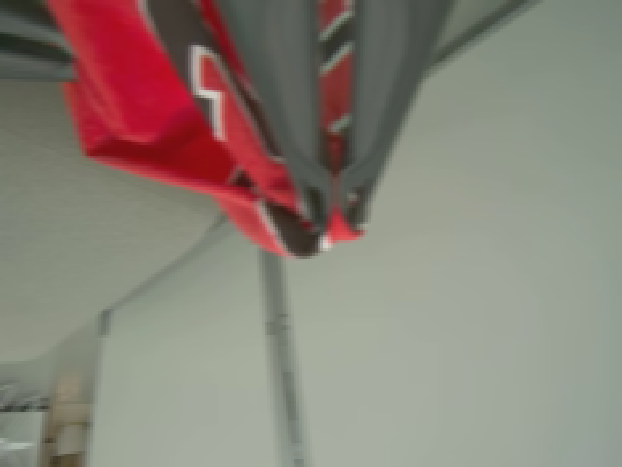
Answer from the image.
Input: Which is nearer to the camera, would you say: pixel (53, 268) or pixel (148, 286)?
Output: pixel (53, 268)
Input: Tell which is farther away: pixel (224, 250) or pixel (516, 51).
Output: pixel (224, 250)
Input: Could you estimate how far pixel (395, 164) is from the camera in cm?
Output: 70.8
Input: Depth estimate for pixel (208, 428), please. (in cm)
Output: 82.5
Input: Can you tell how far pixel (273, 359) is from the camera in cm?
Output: 76.8
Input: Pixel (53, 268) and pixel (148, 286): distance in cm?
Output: 68.8
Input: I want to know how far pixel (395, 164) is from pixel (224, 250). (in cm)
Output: 61.6
